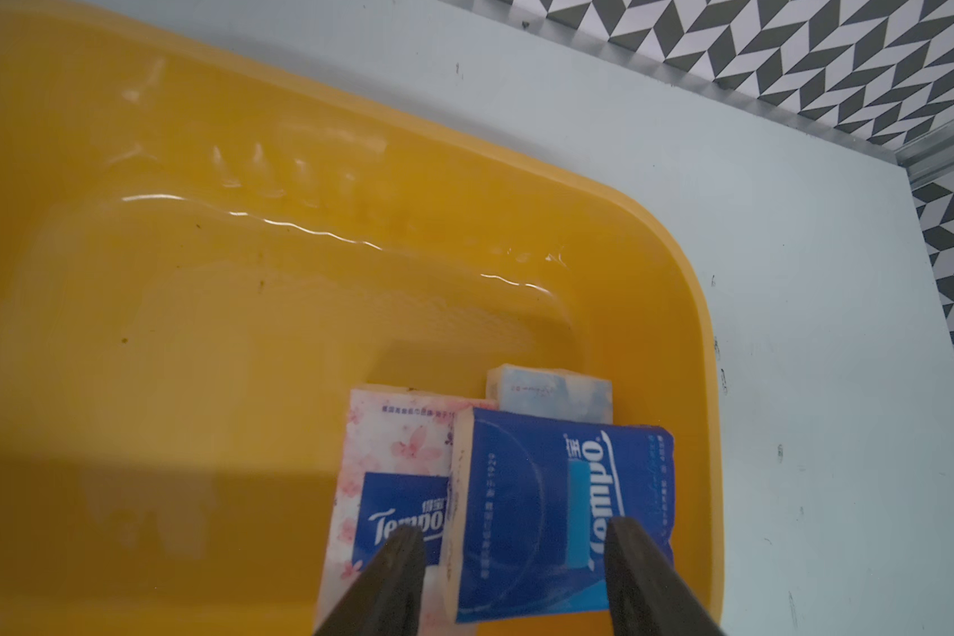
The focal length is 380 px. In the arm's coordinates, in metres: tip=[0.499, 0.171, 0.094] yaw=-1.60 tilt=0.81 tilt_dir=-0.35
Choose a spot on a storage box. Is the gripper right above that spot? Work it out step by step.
Storage box: pixel (157, 326)
Going straight down, the gripper lands at: (472, 514)
Offset right in the picture ≈ -0.109 m
Offset up in the picture ≈ 0.056 m
Picture right, in the arm's axes = (cos(yaw), sin(yaw)) = (cos(-1.60), sin(-1.60)) = (-0.029, -1.000)
Picture up, in the arm's axes = (-sin(yaw), cos(yaw)) = (1.000, -0.029)
Move = offset right × picture right + offset up × picture up = -0.109 × (-0.029, -1.000) + 0.056 × (1.000, -0.029) = (0.059, 0.107) m
New position = tip + move = (0.499, 0.171) + (0.059, 0.107) = (0.558, 0.278) m
Length of the move = √(0.059² + 0.107²) = 0.122 m
Lined up (within 0.02 m)? 0.122 ≥ 0.02, so no
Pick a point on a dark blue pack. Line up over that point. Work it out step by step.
Dark blue pack: pixel (526, 478)
Going straight down, the gripper lands at: (472, 514)
Offset right in the picture ≈ 0.018 m
Offset up in the picture ≈ 0.010 m
Picture right, in the arm's axes = (cos(yaw), sin(yaw)) = (cos(-1.60), sin(-1.60)) = (-0.029, -1.000)
Picture up, in the arm's axes = (-sin(yaw), cos(yaw)) = (1.000, -0.029)
Move = offset right × picture right + offset up × picture up = 0.018 × (-0.029, -1.000) + 0.010 × (1.000, -0.029) = (0.009, -0.018) m
New position = tip + move = (0.499, 0.171) + (0.009, -0.018) = (0.508, 0.153) m
Length of the move = √(0.009² + (-0.018)²) = 0.02012 m
Lined up before the move (within 0.02 m)? 0.02012 ≥ 0.02, so no
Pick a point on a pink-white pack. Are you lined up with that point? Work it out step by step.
Pink-white pack: pixel (391, 461)
Going straight down, the gripper lands at: (472, 514)
Offset right in the picture ≈ -0.022 m
Offset up in the picture ≈ 0.013 m
Picture right, in the arm's axes = (cos(yaw), sin(yaw)) = (cos(-1.60), sin(-1.60)) = (-0.029, -1.000)
Picture up, in the arm's axes = (-sin(yaw), cos(yaw)) = (1.000, -0.029)
Move = offset right × picture right + offset up × picture up = -0.022 × (-0.029, -1.000) + 0.013 × (1.000, -0.029) = (0.014, 0.022) m
New position = tip + move = (0.499, 0.171) + (0.014, 0.022) = (0.513, 0.193) m
Length of the move = √(0.014² + 0.022²) = 0.026 m
Lined up (within 0.02 m)? 0.026 ≥ 0.02, so no
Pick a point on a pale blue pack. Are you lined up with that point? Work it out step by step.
Pale blue pack: pixel (552, 394)
Going straight down, the gripper lands at: (472, 514)
Offset right in the picture ≈ 0.042 m
Offset up in the picture ≈ 0.037 m
Picture right, in the arm's axes = (cos(yaw), sin(yaw)) = (cos(-1.60), sin(-1.60)) = (-0.029, -1.000)
Picture up, in the arm's axes = (-sin(yaw), cos(yaw)) = (1.000, -0.029)
Move = offset right × picture right + offset up × picture up = 0.042 × (-0.029, -1.000) + 0.037 × (1.000, -0.029) = (0.036, -0.043) m
New position = tip + move = (0.499, 0.171) + (0.036, -0.043) = (0.535, 0.128) m
Length of the move = √(0.036² + (-0.043)²) = 0.056 m
Lined up (within 0.02 m)? 0.056 ≥ 0.02, so no
